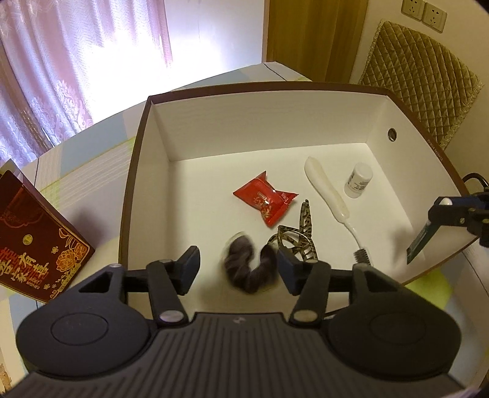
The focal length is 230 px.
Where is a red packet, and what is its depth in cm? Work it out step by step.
Pixel: (259, 194)
Opposite edges: (250, 180), (285, 212)
Size in the image = sqrt((285 - 250)^2 + (212 - 180)^2) = 47 px
True size: about 5.8 cm
Distance from the camera = focal length * true size / size in the image = 230 * 5.8 / 47 = 28.4 cm
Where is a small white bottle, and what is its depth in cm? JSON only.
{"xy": [362, 174], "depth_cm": 25.8}
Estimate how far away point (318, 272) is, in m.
0.09
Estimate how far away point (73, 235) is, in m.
0.20
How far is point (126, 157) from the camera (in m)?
0.34
